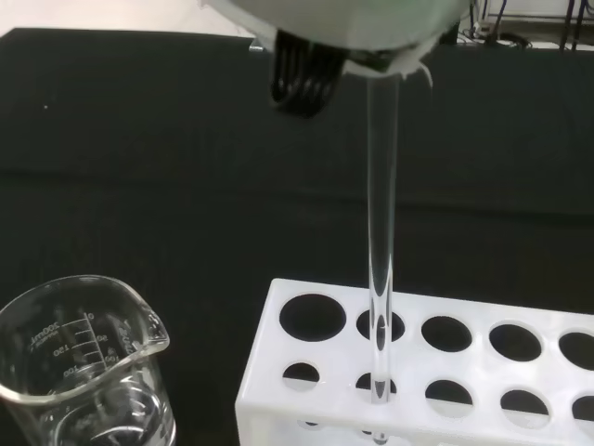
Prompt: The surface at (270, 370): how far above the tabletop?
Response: Approx. 8.8 cm

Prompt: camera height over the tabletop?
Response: Approx. 28.3 cm

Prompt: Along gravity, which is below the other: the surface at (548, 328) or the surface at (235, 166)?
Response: The surface at (235, 166)

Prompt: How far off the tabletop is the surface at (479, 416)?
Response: Approx. 8.8 cm

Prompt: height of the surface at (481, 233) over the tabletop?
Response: Approx. 0.0 cm

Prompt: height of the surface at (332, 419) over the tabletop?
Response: Approx. 8.7 cm

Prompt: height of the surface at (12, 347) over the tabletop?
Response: Approx. 8.4 cm

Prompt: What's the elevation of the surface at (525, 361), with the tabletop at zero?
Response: Approx. 8.2 cm

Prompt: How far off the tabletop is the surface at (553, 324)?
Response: Approx. 8.7 cm

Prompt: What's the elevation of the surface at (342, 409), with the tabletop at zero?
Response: Approx. 8.8 cm

